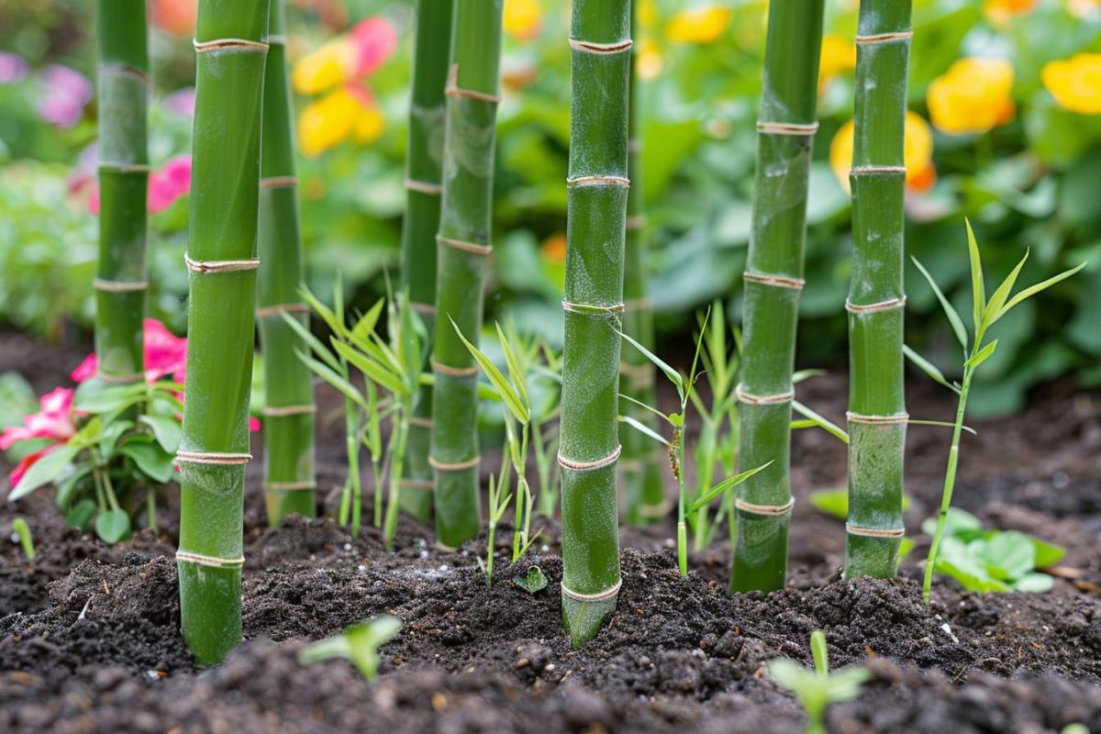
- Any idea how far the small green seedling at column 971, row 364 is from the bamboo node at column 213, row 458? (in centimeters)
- The 3D distance between the small green seedling at column 971, row 364 and the bamboo node at column 213, row 458 comes to 46.6 cm.
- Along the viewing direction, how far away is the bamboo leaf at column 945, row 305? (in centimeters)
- The bamboo leaf at column 945, row 305 lies at roughly 101.0 cm from the camera.
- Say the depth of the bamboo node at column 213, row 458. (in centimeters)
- In this image, the depth of the bamboo node at column 213, row 458 is roughly 97.7 cm.
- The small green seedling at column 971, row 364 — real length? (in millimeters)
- End to end, the small green seedling at column 971, row 364 spans about 238 mm.
